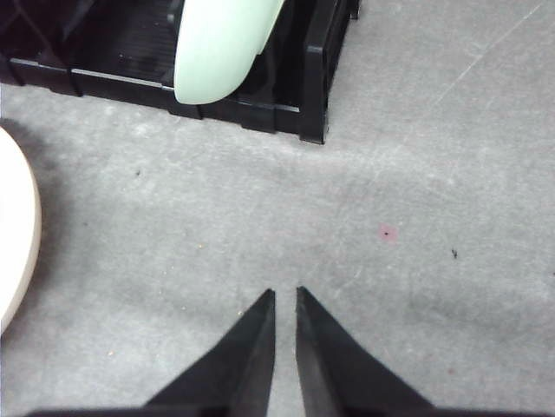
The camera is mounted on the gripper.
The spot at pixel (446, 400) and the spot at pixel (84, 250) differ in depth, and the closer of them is the spot at pixel (446, 400).
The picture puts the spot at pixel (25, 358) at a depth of 8.4 inches.
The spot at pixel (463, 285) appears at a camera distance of 8.2 inches.
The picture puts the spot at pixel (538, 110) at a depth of 9.7 inches.
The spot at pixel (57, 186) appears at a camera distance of 10.0 inches.
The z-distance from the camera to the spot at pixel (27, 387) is 8.2 inches.
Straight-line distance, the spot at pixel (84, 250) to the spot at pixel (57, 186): 2.0 inches.
